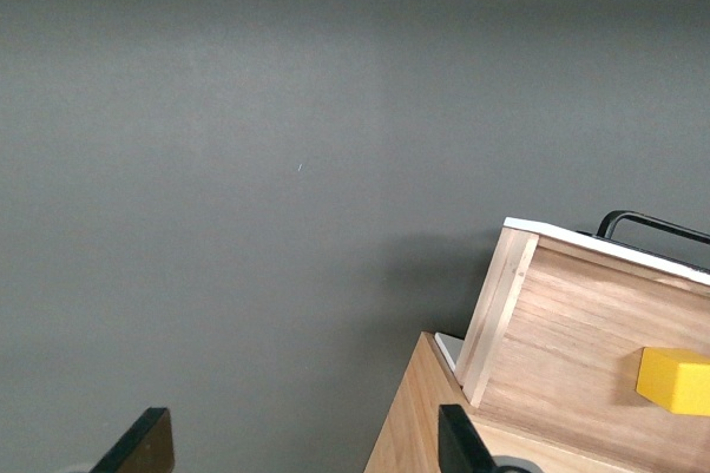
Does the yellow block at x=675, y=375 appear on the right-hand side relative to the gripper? yes
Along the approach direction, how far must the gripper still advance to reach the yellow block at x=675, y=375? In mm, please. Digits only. 251
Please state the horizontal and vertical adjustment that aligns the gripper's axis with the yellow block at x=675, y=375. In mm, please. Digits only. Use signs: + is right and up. 324, -64
